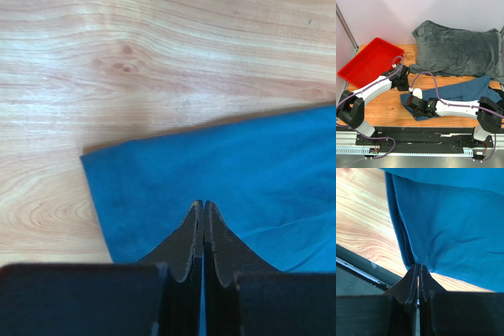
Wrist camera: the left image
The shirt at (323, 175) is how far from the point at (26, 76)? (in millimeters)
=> About 229 millimeters, straight-line.
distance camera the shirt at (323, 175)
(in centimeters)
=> 24.3 centimeters or so.
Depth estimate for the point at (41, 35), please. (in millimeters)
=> About 177 millimeters.
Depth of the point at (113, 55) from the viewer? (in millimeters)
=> Roughly 186 millimeters.
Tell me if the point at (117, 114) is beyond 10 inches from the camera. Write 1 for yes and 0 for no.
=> 0
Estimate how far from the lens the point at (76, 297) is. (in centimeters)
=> The camera is 3.2 centimeters from the point at (76, 297).
